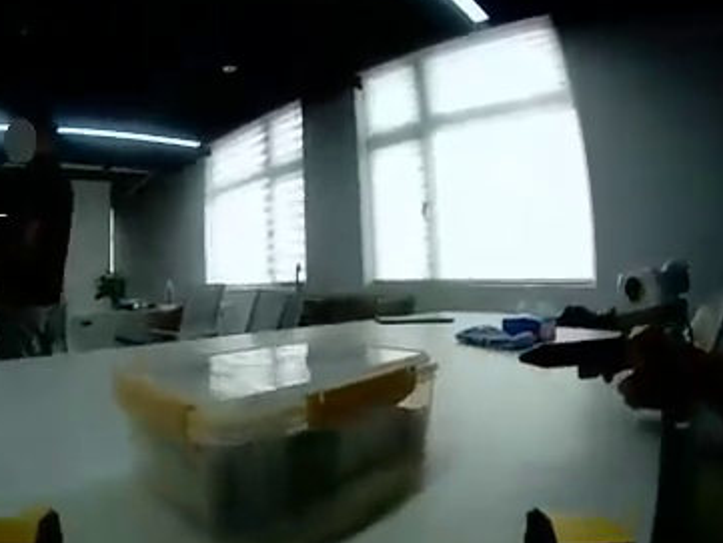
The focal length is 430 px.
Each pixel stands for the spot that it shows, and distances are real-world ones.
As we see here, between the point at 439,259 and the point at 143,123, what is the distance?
377.1 centimetres

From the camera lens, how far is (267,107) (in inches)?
168.24

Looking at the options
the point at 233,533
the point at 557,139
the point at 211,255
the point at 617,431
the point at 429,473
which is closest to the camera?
the point at 233,533

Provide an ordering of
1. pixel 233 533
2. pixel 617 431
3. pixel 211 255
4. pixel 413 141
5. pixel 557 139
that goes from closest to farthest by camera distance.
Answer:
pixel 233 533 < pixel 617 431 < pixel 557 139 < pixel 413 141 < pixel 211 255

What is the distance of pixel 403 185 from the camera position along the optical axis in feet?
10.471

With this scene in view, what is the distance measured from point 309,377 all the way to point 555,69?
2.841m

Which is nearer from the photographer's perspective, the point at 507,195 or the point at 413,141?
the point at 507,195

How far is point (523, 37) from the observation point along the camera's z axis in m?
2.465

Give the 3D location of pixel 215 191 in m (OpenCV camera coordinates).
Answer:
(-1.780, -1.023, 4.977)

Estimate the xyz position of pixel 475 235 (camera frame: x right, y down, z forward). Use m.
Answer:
(0.776, -0.252, 2.805)

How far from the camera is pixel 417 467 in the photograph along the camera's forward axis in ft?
1.070

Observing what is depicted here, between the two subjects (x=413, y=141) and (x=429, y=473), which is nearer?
(x=429, y=473)

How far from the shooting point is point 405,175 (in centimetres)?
317.4

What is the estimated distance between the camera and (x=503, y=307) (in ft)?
8.677

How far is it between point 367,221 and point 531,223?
1.344m

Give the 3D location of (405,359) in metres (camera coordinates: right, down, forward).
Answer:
(0.035, 0.068, 0.327)

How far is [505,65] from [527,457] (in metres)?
2.895

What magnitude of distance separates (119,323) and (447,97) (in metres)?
3.109

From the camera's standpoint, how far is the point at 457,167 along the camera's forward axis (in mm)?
2891

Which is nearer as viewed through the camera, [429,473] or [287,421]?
[287,421]

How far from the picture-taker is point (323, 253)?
3.715 meters

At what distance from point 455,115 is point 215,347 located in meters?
2.514

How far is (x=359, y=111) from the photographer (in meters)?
3.442
